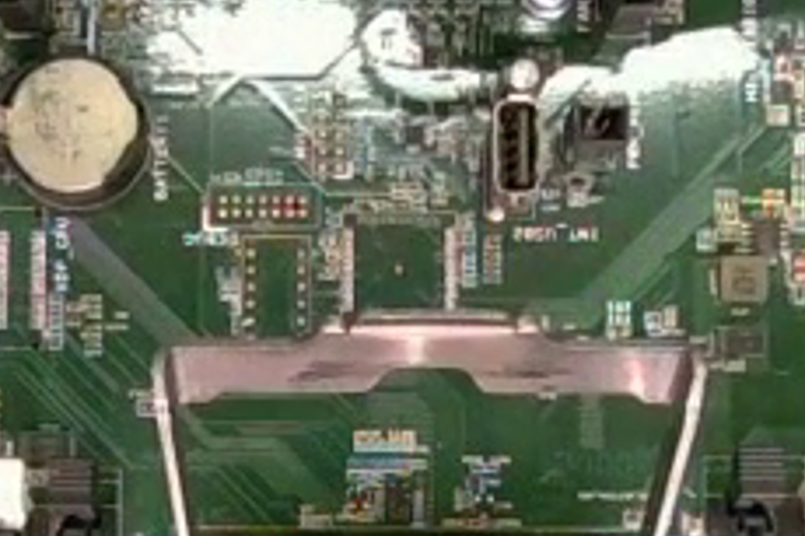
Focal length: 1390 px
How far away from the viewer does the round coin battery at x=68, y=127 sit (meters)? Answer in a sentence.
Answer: The distance between the lens and the round coin battery at x=68, y=127 is 0.204 meters.
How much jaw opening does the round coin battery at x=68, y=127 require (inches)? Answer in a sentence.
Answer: The round coin battery at x=68, y=127 measures 0.9 inches across.
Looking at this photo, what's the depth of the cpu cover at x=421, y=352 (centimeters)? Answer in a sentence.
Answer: From where the picture was taken, the cpu cover at x=421, y=352 is about 20.5 centimeters away.
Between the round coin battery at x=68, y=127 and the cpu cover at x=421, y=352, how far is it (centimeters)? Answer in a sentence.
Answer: The Euclidean distance from the cpu cover at x=421, y=352 to the round coin battery at x=68, y=127 measures 6.2 centimeters.
